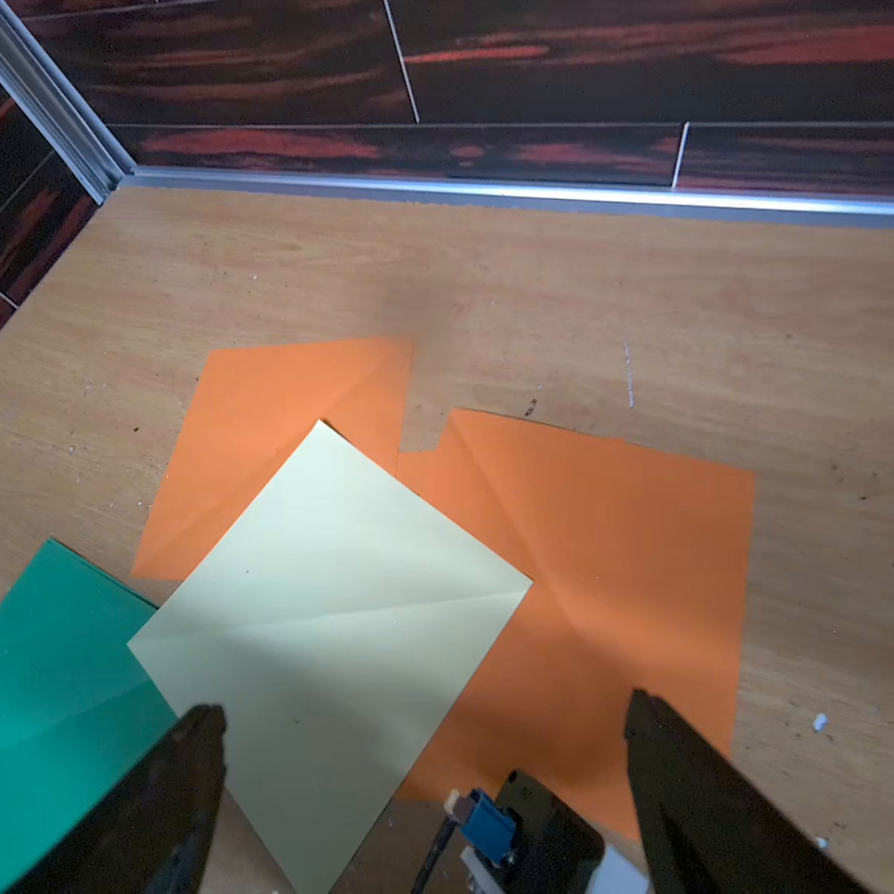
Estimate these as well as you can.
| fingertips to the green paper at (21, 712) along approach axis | 157 millimeters |
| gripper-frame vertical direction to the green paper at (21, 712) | down |
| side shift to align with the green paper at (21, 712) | 262 millimeters left |
